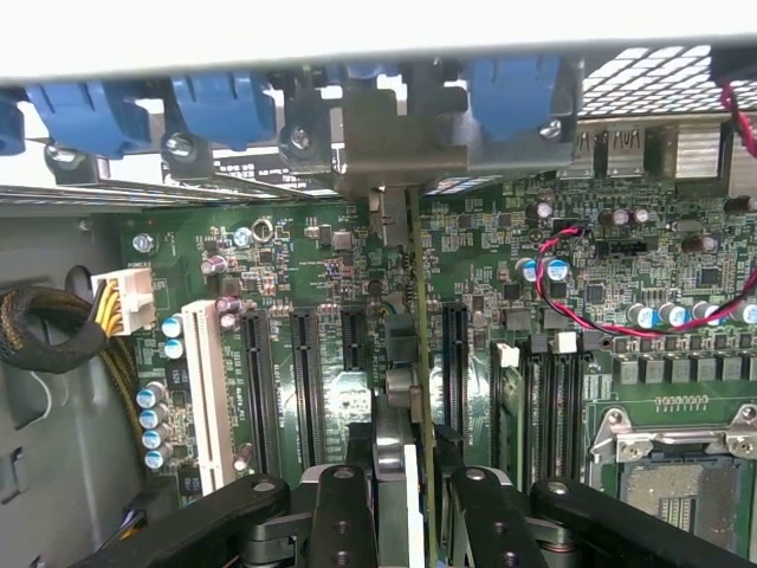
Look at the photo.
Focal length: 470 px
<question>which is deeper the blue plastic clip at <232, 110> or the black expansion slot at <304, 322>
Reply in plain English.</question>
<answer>The black expansion slot is deeper.</answer>
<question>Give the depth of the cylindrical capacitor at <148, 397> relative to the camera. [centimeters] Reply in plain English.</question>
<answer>I'd say 19.4 cm.</answer>
